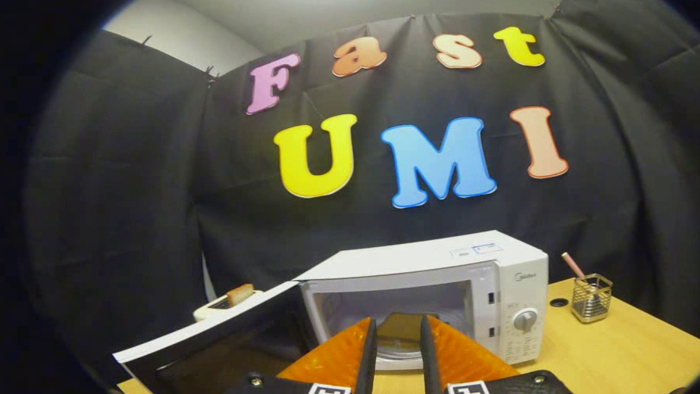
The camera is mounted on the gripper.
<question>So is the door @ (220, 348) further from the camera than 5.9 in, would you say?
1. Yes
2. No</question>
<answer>1</answer>
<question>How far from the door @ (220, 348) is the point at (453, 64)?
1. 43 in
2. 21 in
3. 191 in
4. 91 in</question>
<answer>1</answer>
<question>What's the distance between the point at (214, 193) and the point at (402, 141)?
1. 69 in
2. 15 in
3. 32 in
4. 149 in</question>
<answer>3</answer>
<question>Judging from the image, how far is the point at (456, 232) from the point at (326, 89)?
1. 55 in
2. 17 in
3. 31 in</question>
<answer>3</answer>
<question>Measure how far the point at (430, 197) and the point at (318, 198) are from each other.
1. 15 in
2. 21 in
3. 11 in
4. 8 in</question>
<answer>1</answer>
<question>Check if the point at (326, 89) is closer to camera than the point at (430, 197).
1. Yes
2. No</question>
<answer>2</answer>
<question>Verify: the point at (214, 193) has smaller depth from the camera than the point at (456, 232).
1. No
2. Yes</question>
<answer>1</answer>
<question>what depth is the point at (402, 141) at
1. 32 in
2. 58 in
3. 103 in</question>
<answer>1</answer>
